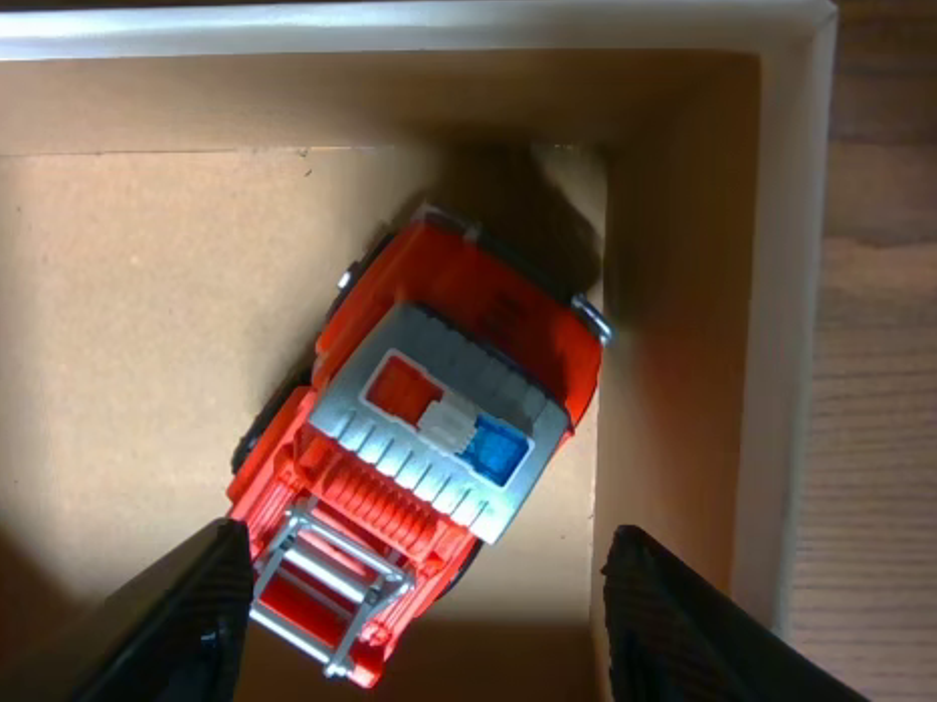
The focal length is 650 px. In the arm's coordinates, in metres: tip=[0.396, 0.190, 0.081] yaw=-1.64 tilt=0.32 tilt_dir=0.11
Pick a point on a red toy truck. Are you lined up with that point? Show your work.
Red toy truck: pixel (393, 457)
Going straight down, the gripper lands at: (427, 518)
Gap right in the image ≈ -0.006 m
Gap up in the image ≈ 0.013 m
Image right, in the arm's axes = (cos(yaw), sin(yaw)) = (cos(-1.64), sin(-1.64)) = (-0.069, -0.998)
Image up, in the arm's axes = (-sin(yaw), cos(yaw)) = (0.998, -0.069)
Move = gap right × image right + gap up × image up = -0.006 × (-0.069, -0.998) + 0.013 × (0.998, -0.069) = (0.013, 0.005) m
Goal = tip + move = (0.396, 0.190) + (0.013, 0.005) = (0.409, 0.195) m
Distance to move = √(0.013² + 0.005²) = 0.014 m
Lined up (within 0.02 m)? 0.014 < 0.02, so yes
